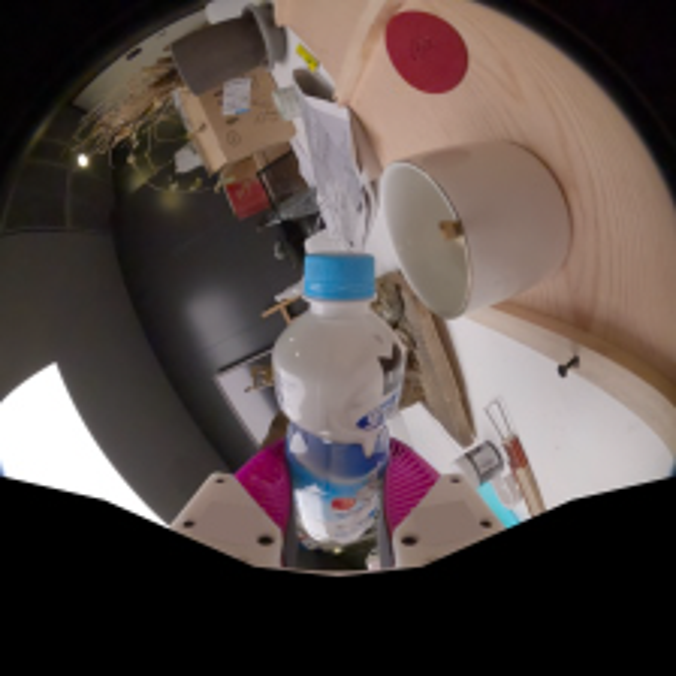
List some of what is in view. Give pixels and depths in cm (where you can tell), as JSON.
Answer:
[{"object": "pale table", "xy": [589, 363]}, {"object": "clear bottle", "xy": [342, 424]}, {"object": "white cup", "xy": [478, 224], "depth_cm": 8.1}]

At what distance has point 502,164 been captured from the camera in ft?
0.262

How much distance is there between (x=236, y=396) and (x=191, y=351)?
0.653 meters

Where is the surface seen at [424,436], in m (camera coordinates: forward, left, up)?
(0.801, -0.280, -0.330)

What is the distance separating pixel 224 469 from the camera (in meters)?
2.593

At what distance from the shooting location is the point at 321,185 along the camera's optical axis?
579 millimetres

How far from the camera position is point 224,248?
7.188 ft

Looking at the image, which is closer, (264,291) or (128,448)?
(128,448)

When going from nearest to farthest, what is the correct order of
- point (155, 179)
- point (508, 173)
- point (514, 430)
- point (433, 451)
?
point (508, 173) → point (514, 430) → point (433, 451) → point (155, 179)

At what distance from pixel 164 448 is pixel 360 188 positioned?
2.565 metres

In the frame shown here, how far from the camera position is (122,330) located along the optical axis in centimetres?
188.1

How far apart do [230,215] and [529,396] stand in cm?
256.3

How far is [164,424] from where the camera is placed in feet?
6.640

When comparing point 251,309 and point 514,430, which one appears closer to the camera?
point 514,430

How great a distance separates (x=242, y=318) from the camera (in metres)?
2.348

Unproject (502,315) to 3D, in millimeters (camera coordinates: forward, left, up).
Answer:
(167, -120, 16)

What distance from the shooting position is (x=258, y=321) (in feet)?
7.767

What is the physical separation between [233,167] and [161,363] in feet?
6.781
